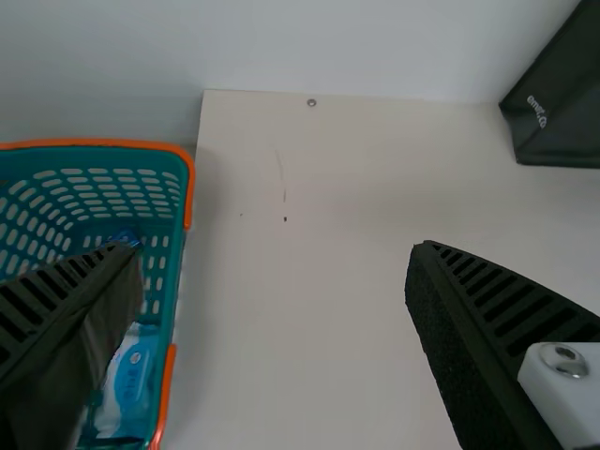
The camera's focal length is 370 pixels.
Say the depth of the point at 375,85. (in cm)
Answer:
Estimated at 58.0 centimeters.
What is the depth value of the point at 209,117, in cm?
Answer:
55.5 centimeters or so.
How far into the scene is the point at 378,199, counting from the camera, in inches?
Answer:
Close to 20.3 inches.
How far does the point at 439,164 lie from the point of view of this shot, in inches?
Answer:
The depth is 21.7 inches.
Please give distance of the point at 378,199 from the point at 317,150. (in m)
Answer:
The distance is about 0.116 meters.
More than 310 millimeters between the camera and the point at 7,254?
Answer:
yes
